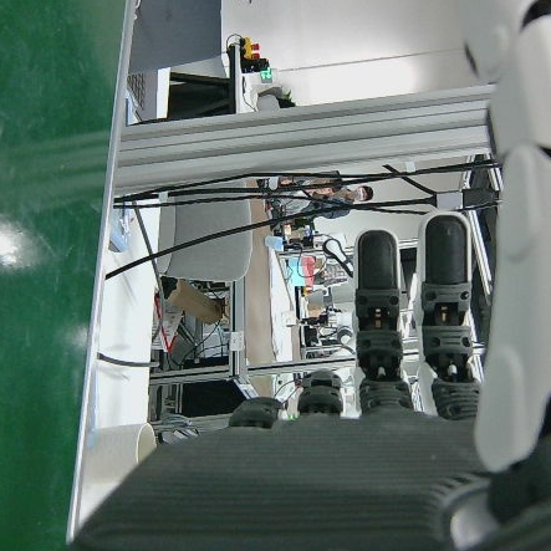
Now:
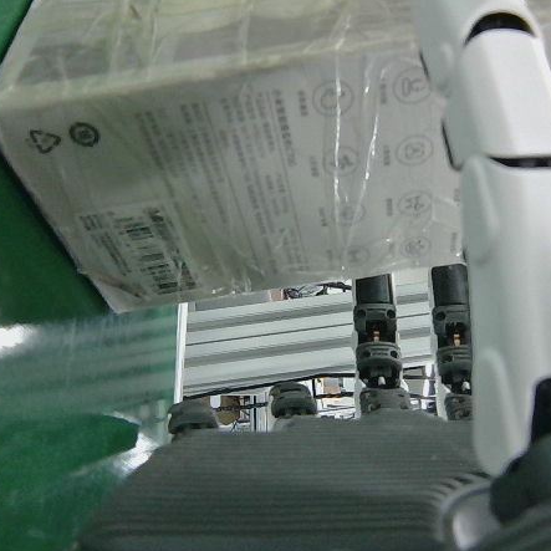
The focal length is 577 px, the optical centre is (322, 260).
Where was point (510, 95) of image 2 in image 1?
moved
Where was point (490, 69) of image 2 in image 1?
moved
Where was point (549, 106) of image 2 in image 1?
moved
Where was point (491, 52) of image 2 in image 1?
moved
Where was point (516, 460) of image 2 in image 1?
on the gripper
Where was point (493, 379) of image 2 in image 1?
on the gripper
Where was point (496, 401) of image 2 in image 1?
on the gripper
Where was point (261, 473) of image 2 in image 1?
on the gripper
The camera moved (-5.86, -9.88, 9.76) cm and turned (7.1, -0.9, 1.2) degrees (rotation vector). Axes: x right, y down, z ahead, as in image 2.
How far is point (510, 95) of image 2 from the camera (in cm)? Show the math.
In image 1: it moved, so can't triangulate
Estimated depth ≈ 7.8 cm
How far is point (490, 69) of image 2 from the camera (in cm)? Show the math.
In image 1: it moved, so can't triangulate
Estimated depth ≈ 8.0 cm
